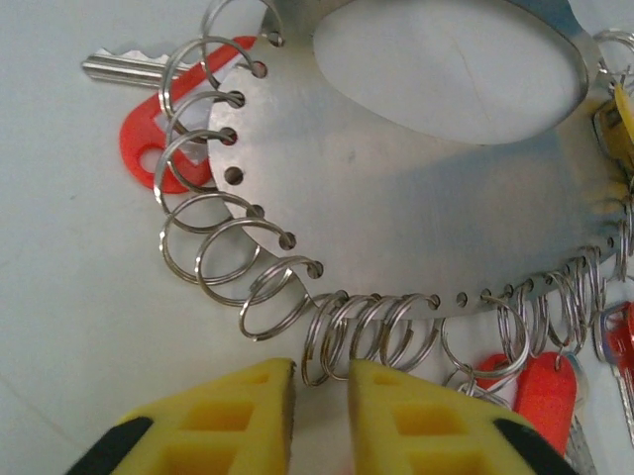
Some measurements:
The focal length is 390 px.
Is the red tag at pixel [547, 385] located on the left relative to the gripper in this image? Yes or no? No
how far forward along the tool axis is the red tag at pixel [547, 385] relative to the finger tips Approximately 18 millimeters.
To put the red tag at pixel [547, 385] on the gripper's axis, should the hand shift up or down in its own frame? Down.
